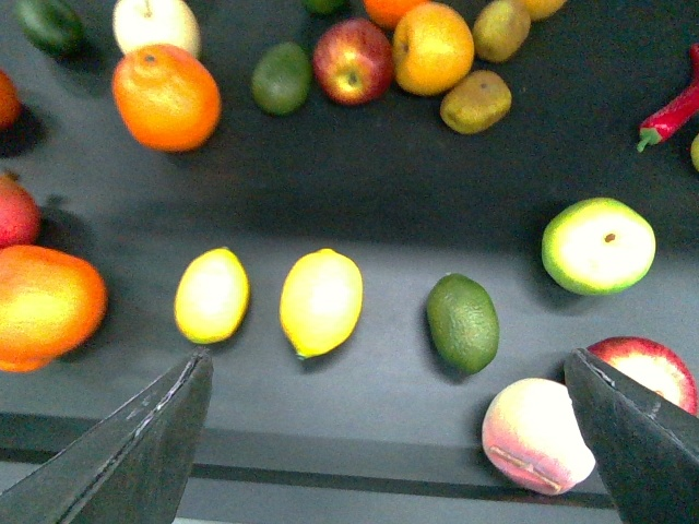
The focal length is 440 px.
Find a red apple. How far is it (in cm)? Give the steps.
Position in the image: (353, 57)
Edge pixels: (340, 22), (366, 101)
Size in the image = √((366 − 340)² + (101 − 22)²) = 83 px
Physical size ≈ 7.8 cm
Distance = focal length × physical size ÷ size in the image = 440 × 7.8 ÷ 83 = 41.3 cm
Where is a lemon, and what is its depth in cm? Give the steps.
Position in the image: (321, 289)
Edge pixels: (321, 249), (321, 354)
Size in the image = 354 − 249 = 105 px
Physical size ≈ 8.2 cm
Distance = focal length × physical size ÷ size in the image = 440 × 8.2 ÷ 105 = 34.4 cm
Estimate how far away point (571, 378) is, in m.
0.097
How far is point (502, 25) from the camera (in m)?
0.424
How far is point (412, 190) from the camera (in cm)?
41.5
